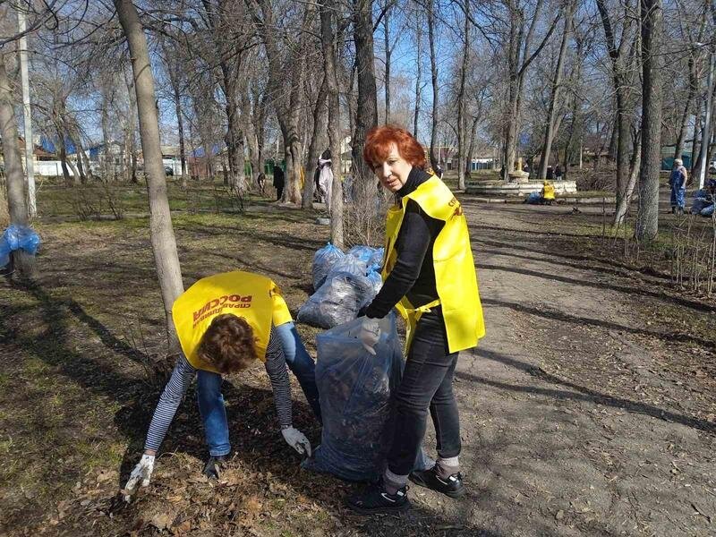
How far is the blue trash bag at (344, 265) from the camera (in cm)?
506.6
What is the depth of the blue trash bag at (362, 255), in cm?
577.3
